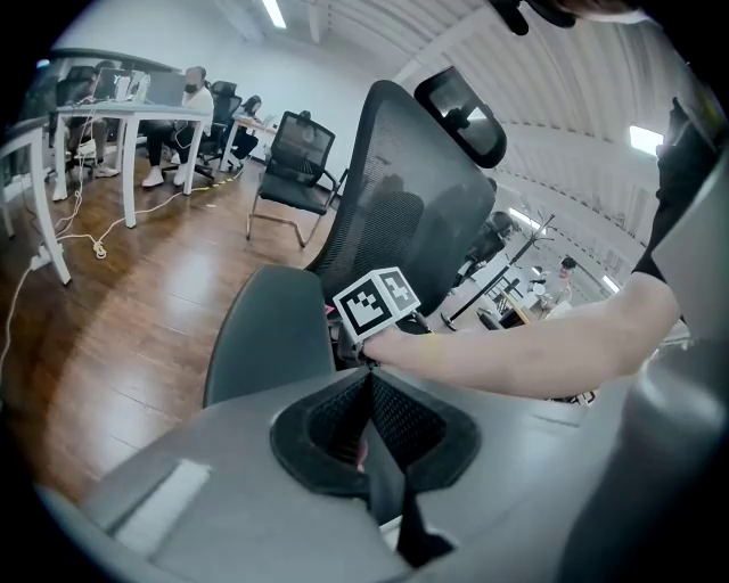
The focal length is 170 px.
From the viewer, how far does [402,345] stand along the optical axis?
207 millimetres

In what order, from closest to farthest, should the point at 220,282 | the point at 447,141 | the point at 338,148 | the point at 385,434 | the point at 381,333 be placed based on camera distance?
the point at 385,434 < the point at 381,333 < the point at 447,141 < the point at 220,282 < the point at 338,148

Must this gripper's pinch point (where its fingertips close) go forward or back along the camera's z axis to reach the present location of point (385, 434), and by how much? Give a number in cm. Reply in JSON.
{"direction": "back", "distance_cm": 2.5}

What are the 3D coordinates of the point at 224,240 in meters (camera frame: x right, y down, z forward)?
(-1.014, -0.346, 1.011)

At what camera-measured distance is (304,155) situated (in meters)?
1.181

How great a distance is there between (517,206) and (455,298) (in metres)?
2.970

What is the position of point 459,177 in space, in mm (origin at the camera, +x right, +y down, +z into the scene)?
(246, -296, 376)

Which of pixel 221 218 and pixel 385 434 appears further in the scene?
pixel 221 218

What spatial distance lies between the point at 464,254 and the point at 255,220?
166.9cm

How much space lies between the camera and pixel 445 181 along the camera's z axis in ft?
1.201

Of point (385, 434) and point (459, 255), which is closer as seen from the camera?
point (385, 434)

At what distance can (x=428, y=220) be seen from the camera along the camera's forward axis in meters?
0.392

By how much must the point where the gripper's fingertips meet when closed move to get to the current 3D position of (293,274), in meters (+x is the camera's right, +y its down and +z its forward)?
(-0.078, -0.067, 0.047)

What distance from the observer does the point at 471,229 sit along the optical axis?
0.466m

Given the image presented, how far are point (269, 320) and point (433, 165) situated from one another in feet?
1.461

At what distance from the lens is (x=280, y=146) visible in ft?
3.424

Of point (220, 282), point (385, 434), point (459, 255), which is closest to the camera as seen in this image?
point (385, 434)

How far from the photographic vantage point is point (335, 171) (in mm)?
2924

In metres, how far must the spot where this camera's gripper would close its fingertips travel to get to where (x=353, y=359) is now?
0.126

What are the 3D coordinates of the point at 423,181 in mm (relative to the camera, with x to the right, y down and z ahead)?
(128, -243, 343)

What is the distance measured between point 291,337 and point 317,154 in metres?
1.667

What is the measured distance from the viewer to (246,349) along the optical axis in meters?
0.085

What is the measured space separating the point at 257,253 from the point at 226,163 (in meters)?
2.110

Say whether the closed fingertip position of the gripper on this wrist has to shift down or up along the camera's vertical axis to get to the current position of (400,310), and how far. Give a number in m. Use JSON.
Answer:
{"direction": "up", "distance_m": 0.028}

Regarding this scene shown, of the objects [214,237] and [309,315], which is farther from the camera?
[214,237]

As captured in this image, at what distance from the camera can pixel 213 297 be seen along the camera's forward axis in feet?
2.376

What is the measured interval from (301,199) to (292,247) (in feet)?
1.412
